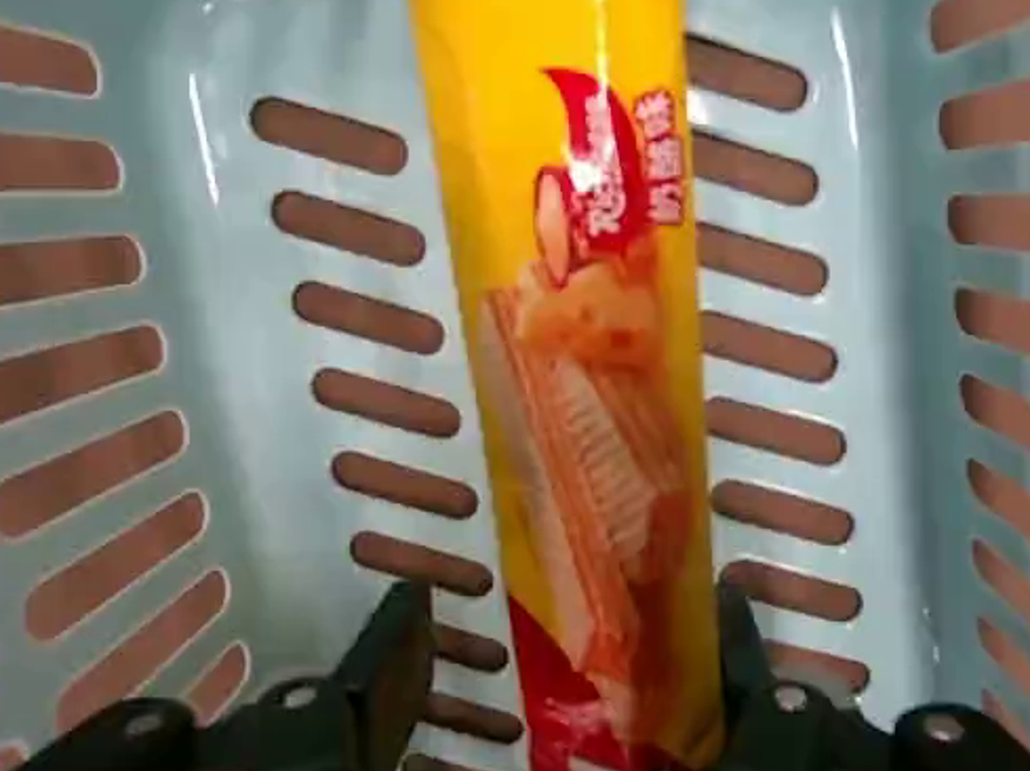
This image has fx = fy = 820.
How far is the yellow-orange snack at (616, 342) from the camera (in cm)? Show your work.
Actual size ≈ 2.9 cm
Opposite edges: (469, 351), (700, 337)
Size in pixels = √((700 - 469)² + (351 - 337)²) = 231 px
Depth = focal length × actual size / size in pixels = 820 × 2.9 / 231 = 10.3 cm
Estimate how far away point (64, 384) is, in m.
0.15
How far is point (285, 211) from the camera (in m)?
0.19
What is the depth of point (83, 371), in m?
0.16
